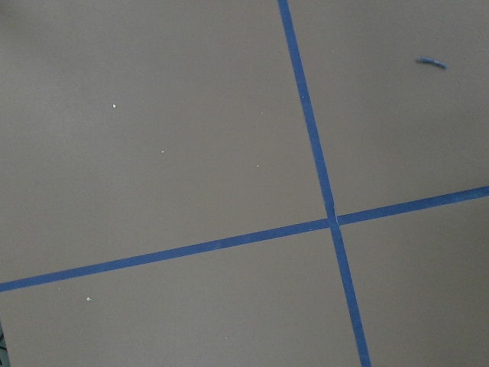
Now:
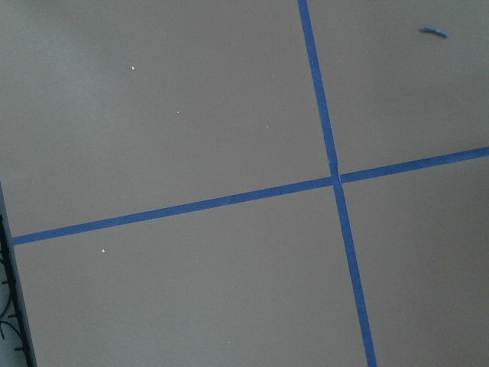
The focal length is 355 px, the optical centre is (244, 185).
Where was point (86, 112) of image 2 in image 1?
[68, 153]
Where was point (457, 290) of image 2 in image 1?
[465, 338]
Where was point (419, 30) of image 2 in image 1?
[415, 61]
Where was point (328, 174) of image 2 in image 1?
[325, 216]
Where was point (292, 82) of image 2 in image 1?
[283, 119]
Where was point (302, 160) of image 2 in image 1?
[296, 201]
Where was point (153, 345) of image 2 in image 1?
out of view
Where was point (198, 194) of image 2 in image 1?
[186, 238]
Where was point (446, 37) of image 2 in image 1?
[445, 68]
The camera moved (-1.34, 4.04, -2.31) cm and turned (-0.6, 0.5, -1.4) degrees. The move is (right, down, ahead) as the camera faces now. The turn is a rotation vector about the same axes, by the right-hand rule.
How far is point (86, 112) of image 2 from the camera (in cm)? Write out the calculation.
In image 1: (68, 153)
Lens distortion: small
Without the rotation = (68, 153) rotated by (0.6, -0.5, 1.4) degrees = (65, 145)
Disparity in y = 145 - 112 = 33 px
Pixels from centre = 145 - 185 = -40 px
Depth = (focal length × move down - pixels from centre × move ahead) / disparity = (355 × 4.04 - (-40) × (-2.31)) / 33 = (1434.2 - 92.4) / 33 = 1341.8 / 33 = 40.7 cm
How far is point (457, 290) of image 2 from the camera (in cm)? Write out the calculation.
In image 1: (465, 338)
Lens distortion: small
Without the rotation = (465, 338) rotated by (0.6, -0.5, 1.4) degrees = (456, 338)
Disparity in y = 338 - 290 = 48 px
Pixels from centre = 338 - 185 = 153 px
Depth = (focal length × move down - pixels from centre × move ahead) / disparity = (355 × 4.04 - 153 × (-2.31)) / 48 = (1434.2 - (-353.43)) / 48 = 1787.63 / 48 = 37.2 cm
